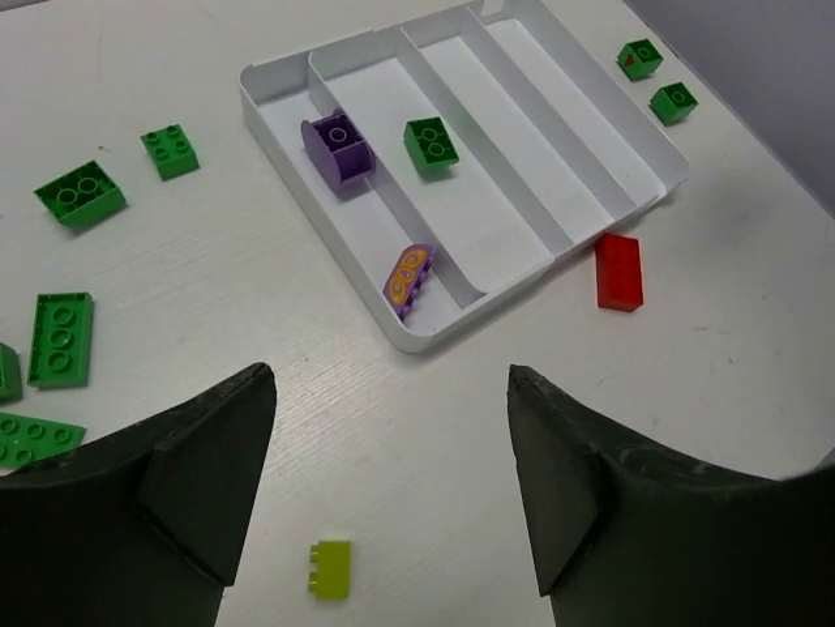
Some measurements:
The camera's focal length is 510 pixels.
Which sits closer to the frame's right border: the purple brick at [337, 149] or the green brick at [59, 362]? the purple brick
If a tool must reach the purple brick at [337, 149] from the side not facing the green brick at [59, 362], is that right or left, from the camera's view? right
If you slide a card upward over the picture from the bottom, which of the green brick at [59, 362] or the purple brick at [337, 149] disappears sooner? the green brick
